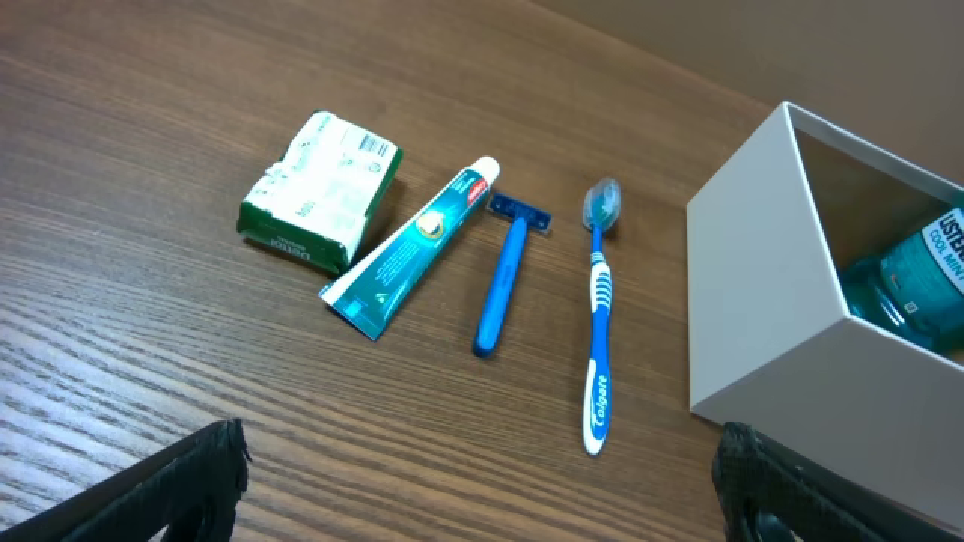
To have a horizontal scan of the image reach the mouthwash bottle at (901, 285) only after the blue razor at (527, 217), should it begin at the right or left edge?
Left.
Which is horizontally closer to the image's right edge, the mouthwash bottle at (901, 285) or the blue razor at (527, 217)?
The mouthwash bottle.
